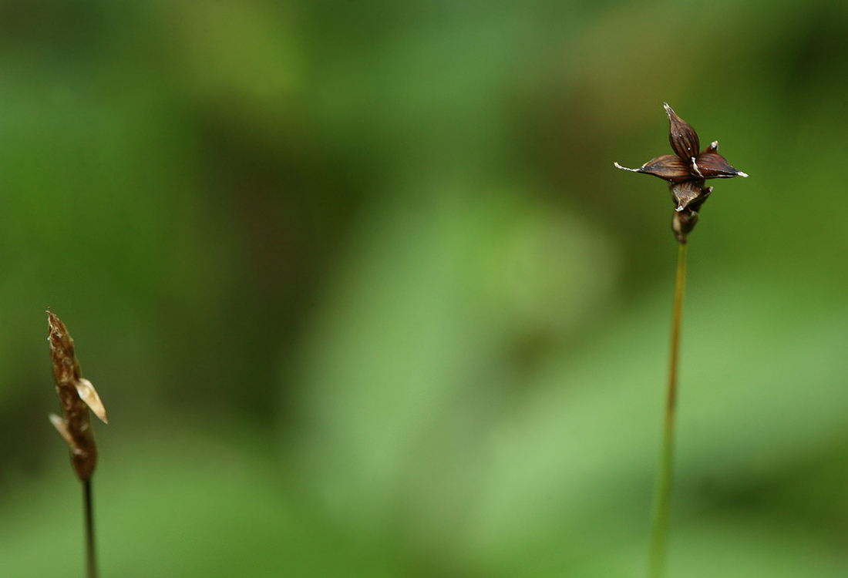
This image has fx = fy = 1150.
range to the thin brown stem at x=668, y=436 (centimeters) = 7.9
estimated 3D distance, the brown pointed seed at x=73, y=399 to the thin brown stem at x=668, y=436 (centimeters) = 3.9
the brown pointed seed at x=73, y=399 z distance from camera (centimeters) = 6.4
